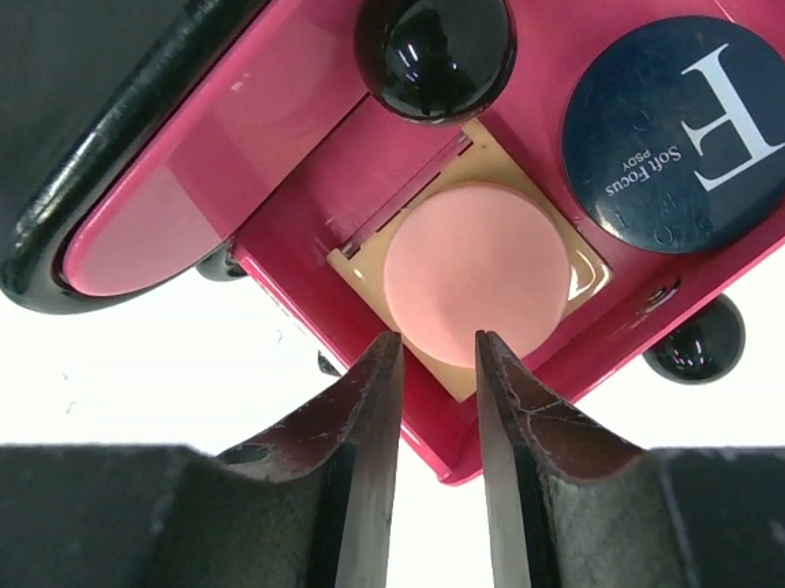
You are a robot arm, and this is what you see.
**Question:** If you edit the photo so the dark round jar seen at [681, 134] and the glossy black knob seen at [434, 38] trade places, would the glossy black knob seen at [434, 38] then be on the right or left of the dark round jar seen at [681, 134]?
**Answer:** right

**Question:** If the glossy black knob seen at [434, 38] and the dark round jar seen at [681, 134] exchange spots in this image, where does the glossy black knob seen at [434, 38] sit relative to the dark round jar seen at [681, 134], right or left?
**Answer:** right

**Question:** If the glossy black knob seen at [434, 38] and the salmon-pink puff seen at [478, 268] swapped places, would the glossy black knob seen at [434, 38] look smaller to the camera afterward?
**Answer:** yes

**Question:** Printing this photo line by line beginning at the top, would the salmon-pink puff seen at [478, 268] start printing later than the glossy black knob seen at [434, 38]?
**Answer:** yes

